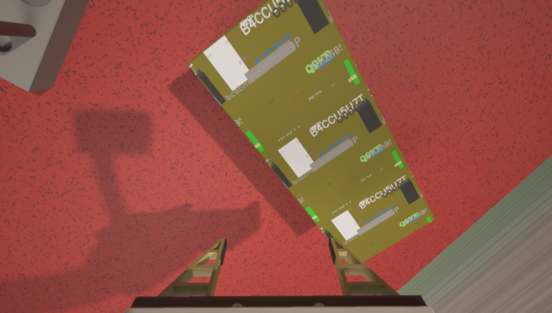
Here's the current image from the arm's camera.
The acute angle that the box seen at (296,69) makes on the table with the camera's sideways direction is 55 degrees.
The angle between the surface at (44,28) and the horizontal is 0 degrees.
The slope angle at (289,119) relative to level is 0 degrees.
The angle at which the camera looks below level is 66 degrees.
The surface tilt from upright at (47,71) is 0 degrees.
